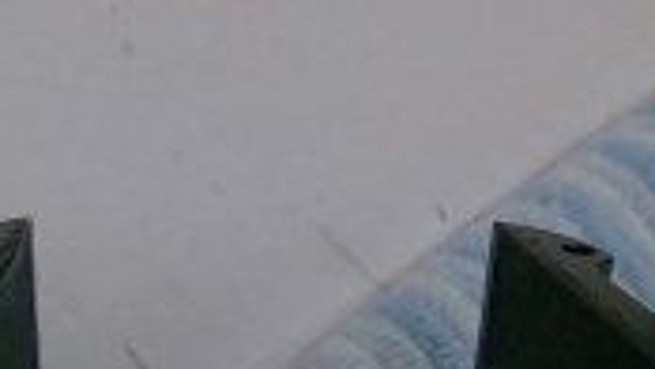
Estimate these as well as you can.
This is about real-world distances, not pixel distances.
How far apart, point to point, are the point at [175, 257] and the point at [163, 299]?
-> 0.9 centimetres
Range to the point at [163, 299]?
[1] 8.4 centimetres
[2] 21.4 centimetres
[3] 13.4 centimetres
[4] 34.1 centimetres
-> [3] 13.4 centimetres
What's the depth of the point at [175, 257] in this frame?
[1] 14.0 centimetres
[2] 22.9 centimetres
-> [1] 14.0 centimetres
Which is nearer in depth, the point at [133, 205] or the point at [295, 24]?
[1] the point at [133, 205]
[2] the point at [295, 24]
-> [1] the point at [133, 205]
